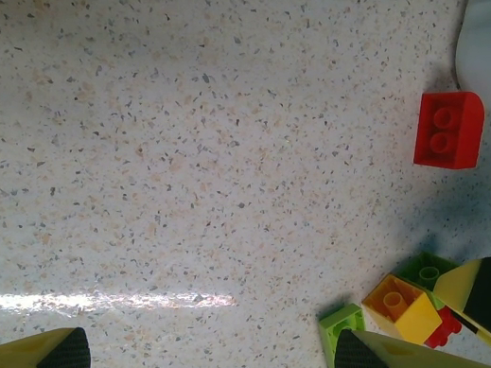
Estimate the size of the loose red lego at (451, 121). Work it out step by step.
Real size ≈ 4.7 cm
Opposite edges: (445, 167), (455, 92)
Size in pixels = √((455 − 445)² + (167 − 92)²) = 76 px
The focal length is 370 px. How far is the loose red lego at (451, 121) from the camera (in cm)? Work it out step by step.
Distance from the camera = focal length × real size / size in pixels = 370 × 4.7 / 76 = 22.9 cm
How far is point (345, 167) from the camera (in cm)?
24.0
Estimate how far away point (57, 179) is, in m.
0.180
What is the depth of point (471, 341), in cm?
34.2
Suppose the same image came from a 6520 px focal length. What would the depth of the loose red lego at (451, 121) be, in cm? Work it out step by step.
Distance from the camera = focal length × real size / size in pixels = 6520 × 4.7 / 76 = 403.2 cm
